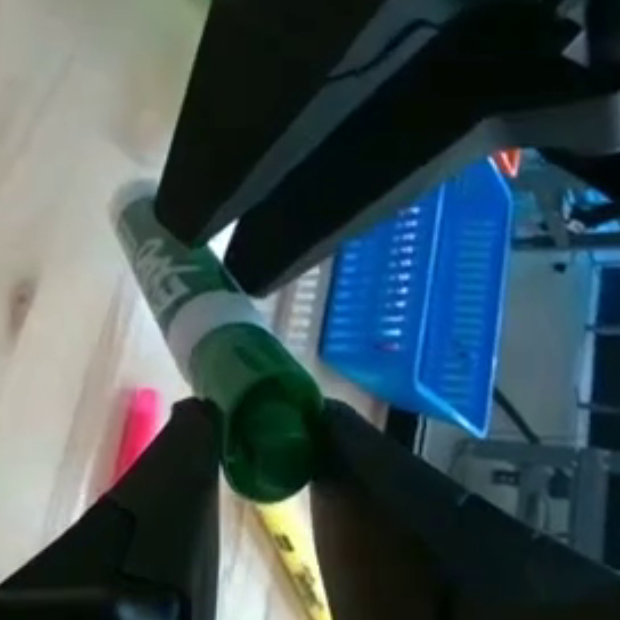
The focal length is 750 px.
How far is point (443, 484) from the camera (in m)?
0.08
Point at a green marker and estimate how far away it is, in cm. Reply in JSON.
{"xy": [242, 372], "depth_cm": 10.6}
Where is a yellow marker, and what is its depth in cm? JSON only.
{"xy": [283, 525], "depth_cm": 32.6}
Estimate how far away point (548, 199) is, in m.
3.29
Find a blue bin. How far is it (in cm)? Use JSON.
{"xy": [415, 299], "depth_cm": 34.3}
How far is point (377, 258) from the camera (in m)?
0.37
